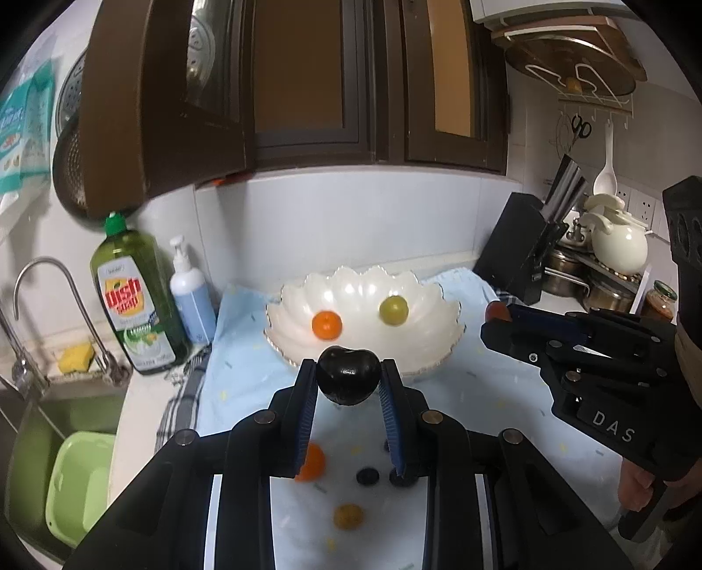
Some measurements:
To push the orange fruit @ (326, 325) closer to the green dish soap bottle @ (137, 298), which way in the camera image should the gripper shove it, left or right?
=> Left
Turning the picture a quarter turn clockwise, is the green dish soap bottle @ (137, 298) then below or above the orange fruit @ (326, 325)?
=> Above
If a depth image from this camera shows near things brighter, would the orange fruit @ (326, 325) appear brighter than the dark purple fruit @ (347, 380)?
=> No
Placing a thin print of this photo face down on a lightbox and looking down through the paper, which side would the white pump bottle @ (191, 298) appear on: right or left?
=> Right
